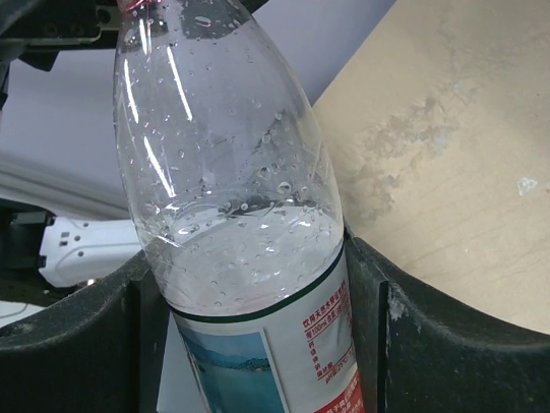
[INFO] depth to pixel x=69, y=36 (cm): 15.7
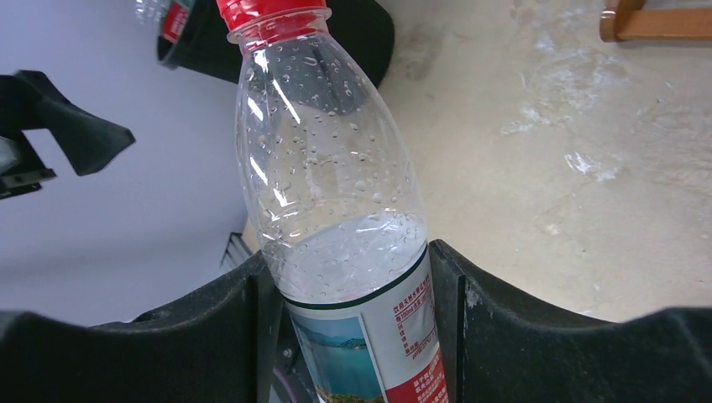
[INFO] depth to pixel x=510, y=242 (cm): 35.5
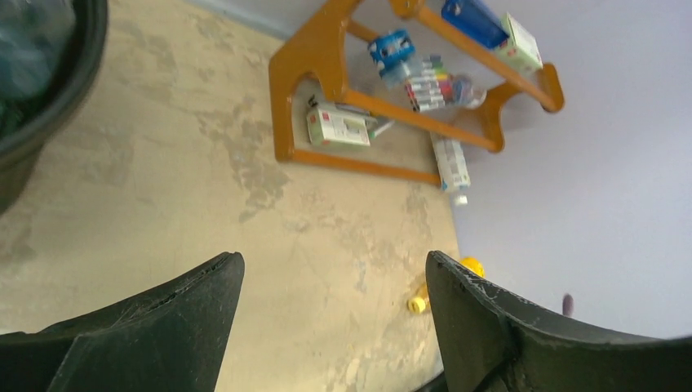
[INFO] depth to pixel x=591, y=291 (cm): 70.6
